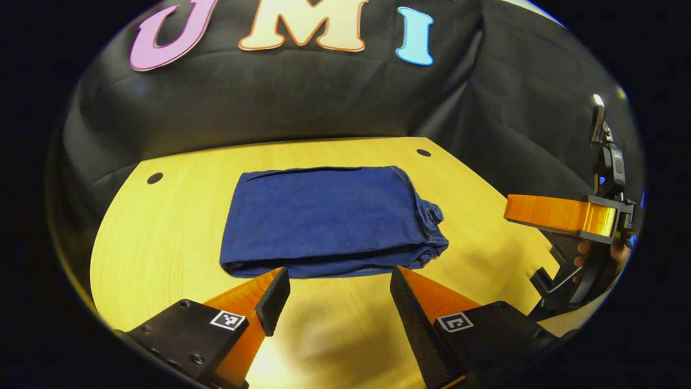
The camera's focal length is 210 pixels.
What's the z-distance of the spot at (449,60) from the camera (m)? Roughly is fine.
Around 0.51 m.
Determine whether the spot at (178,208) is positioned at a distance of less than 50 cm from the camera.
Yes.
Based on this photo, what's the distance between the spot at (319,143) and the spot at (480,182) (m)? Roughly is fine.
Around 0.55 m.
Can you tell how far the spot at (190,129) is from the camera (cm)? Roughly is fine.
Around 42 cm.
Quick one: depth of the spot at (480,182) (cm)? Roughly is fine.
Around 57 cm.
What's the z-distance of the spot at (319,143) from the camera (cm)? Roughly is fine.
Around 59 cm.
